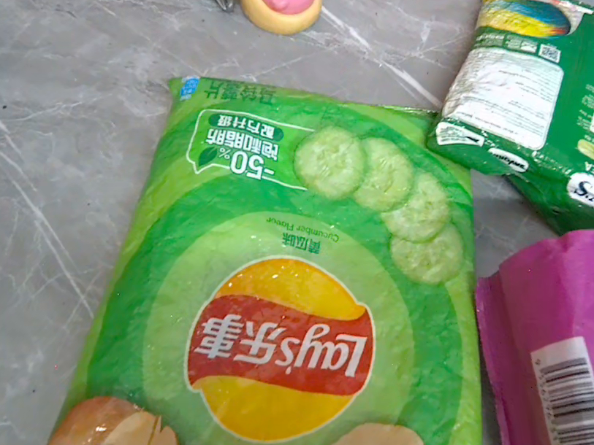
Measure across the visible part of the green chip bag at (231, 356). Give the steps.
Actual span ≈ 16.5 cm
Endpoints: (84, 352), (479, 364)
Span in pixels = √((479 − 84)² + (364 − 352)²) = 395 px
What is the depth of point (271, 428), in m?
0.199
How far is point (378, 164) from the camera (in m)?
0.262
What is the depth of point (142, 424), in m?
0.189
